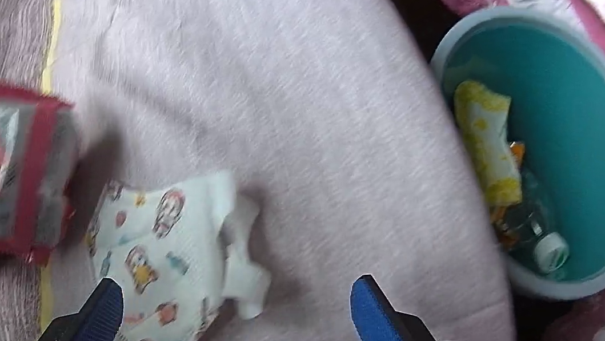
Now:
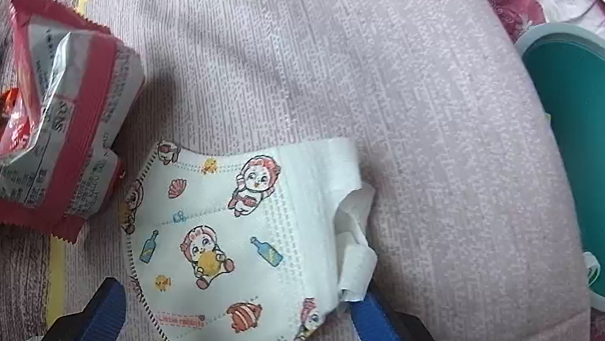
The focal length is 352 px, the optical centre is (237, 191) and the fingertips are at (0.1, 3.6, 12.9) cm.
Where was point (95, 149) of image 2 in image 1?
[44, 195]
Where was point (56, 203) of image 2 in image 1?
[24, 237]
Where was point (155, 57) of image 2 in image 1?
[101, 113]
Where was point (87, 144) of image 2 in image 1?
[38, 192]
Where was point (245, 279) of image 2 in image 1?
[166, 285]
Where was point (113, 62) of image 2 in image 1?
[51, 128]
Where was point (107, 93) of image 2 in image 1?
[48, 153]
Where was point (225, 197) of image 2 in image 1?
[150, 223]
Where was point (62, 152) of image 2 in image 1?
[19, 200]
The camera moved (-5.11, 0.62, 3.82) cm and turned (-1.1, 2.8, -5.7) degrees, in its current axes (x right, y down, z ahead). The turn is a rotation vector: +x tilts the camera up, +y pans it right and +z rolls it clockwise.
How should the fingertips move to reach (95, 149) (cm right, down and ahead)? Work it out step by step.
Match in image 1: (44, 195)
Lens distortion: too large to triangulate
Depth by eye ≈ 14.5 cm
Right of the camera ≈ -6.2 cm
Down from the camera ≈ -1.9 cm
Offset = (right, down, depth) - fingertips = (-6.2, -1.9, 14.5) - (0.1, 3.6, 12.9) = (-6.3, -5.5, 1.6) cm
Would closing now pinch that exact spot? no
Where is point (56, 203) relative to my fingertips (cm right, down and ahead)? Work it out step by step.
Match in image 1: (24, 237)
Lens distortion: too large to triangulate
Depth by eye ≈ 14.5 cm
Right of the camera ≈ -8.2 cm
Down from the camera ≈ 0.6 cm
Offset = (right, down, depth) - fingertips = (-8.2, 0.6, 14.5) - (0.1, 3.6, 12.9) = (-8.3, -3.0, 1.6) cm
Would closing now pinch that exact spot? no
